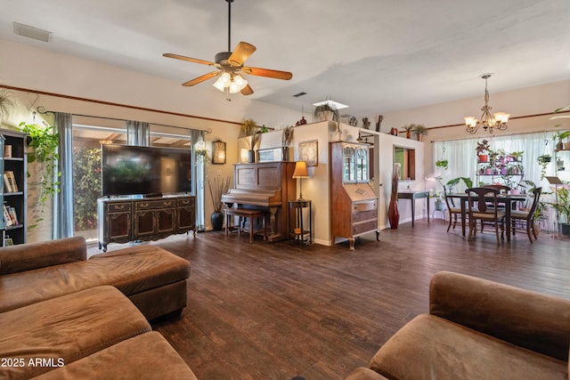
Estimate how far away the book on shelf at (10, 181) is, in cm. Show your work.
Opposite edges: (9, 170), (12, 192)
True size ≈ 31.2 cm
Size in the image = √((12 − 9)² + (192 − 170)²) = 22 px
Focal length ≈ 260 px
Depth = focal length × true size ÷ size in the image = 260 × 31.2 ÷ 22 = 368.7 cm
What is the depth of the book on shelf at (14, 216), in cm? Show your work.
Opposite edges: (10, 206), (15, 224)
True size ≈ 27.6 cm
Size in the image = √((15 − 10)² + (224 − 206)²) = 19 px
Depth = focal length × true size ÷ size in the image = 260 × 27.6 ÷ 19 = 377.7 cm
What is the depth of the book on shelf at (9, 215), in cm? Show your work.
Opposite edges: (6, 205), (10, 226)
True size ≈ 29.0 cm
Size in the image = √((10 − 6)² + (226 − 205)²) = 21 px
Depth = focal length × true size ÷ size in the image = 260 × 29.0 ÷ 21 = 359.0 cm
